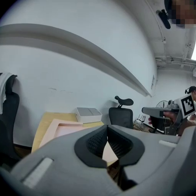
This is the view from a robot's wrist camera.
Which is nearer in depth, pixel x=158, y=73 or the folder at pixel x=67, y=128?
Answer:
The folder at pixel x=67, y=128.
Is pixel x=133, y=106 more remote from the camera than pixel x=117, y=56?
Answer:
Yes.
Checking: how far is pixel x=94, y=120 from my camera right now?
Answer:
Approximately 0.62 m.
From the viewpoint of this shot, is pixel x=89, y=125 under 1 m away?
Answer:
Yes.
